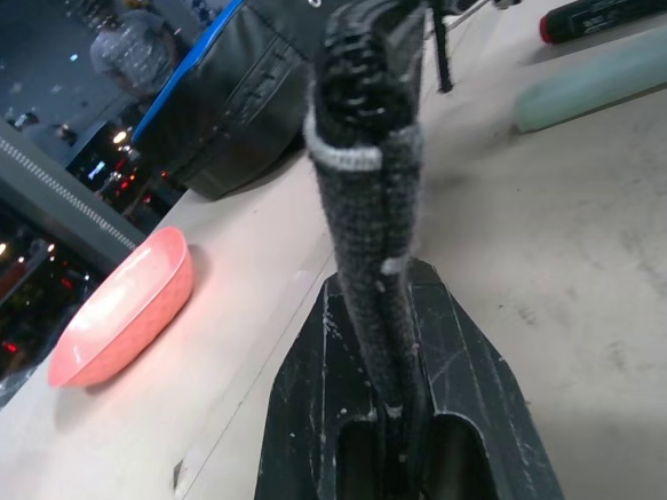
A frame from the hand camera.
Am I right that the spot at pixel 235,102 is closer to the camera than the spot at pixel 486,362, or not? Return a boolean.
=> false
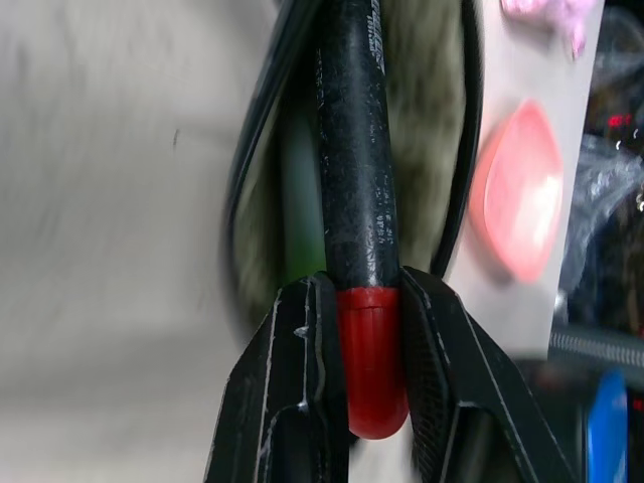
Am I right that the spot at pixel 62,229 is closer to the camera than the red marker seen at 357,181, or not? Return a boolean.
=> false
